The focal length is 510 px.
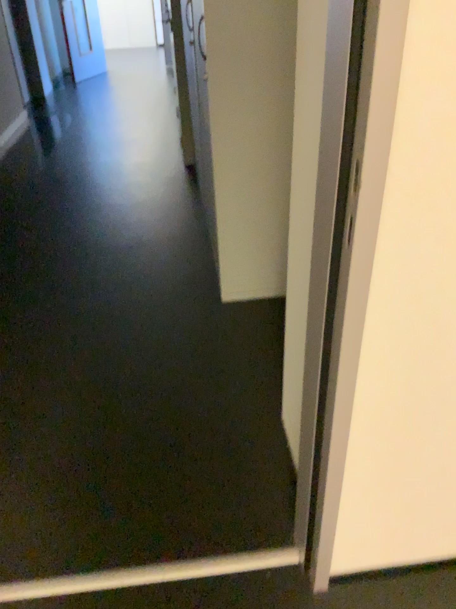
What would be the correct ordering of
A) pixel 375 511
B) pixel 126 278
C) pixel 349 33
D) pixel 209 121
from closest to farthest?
pixel 349 33 → pixel 375 511 → pixel 209 121 → pixel 126 278

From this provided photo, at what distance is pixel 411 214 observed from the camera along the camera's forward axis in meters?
0.74

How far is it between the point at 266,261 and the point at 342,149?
1591 mm

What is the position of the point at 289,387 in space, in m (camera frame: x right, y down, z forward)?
(0.16, 0.23, 1.29)

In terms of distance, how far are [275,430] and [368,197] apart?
1149 mm

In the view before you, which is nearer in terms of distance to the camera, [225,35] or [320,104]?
[320,104]

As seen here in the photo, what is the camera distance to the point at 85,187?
375 centimetres

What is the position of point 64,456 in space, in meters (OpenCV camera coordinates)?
(-0.52, 0.51, 1.63)

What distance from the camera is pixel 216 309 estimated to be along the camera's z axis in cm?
234

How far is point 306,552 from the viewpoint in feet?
3.97

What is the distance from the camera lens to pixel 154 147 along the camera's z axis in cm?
465

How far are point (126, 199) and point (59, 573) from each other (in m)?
2.64

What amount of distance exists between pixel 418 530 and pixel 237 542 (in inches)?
18.6

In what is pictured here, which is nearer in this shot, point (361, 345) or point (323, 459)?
point (361, 345)

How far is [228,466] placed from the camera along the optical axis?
1.58m

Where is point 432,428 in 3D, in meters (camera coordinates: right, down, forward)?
(0.41, 0.26, 1.03)

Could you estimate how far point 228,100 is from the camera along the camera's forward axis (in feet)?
6.18

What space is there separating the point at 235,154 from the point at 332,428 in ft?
4.37

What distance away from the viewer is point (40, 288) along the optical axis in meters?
2.54

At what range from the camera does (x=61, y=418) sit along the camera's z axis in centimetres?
177

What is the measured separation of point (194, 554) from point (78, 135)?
14.6ft

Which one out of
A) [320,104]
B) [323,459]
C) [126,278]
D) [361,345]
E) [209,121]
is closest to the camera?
[320,104]
